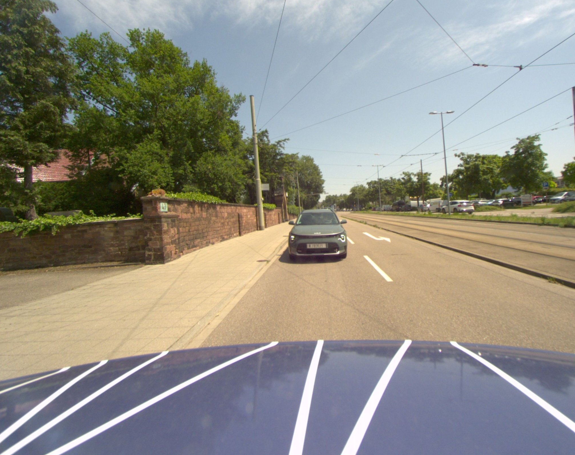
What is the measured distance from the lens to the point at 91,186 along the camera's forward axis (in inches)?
972

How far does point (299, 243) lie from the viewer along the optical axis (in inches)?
296

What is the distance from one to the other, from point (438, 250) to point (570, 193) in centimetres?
5246

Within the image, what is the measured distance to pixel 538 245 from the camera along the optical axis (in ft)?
25.7

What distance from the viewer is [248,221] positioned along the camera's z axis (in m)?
18.3

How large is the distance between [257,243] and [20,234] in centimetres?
779

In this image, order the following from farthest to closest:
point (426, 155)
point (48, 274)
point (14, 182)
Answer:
point (426, 155) → point (14, 182) → point (48, 274)

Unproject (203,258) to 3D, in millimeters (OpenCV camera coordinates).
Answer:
(-2912, 1076, 9880)

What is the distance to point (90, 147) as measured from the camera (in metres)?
25.2

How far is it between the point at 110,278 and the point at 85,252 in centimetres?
222

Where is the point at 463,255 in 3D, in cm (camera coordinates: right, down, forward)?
(553, 89, 747)

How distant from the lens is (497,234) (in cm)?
1073

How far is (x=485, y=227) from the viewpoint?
44.9ft

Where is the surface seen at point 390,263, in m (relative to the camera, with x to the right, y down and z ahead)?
(3.09, 1.06, 7.38)

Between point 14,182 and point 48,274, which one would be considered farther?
point 14,182

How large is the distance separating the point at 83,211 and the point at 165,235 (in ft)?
68.3

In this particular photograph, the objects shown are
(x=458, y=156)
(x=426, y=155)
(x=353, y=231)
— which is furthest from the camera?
(x=458, y=156)

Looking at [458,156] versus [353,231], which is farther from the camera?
[458,156]

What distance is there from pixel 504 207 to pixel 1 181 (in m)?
46.6

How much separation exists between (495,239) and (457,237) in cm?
161

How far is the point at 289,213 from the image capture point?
40034 millimetres

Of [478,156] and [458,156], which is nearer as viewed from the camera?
[478,156]

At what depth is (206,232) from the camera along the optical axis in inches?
470
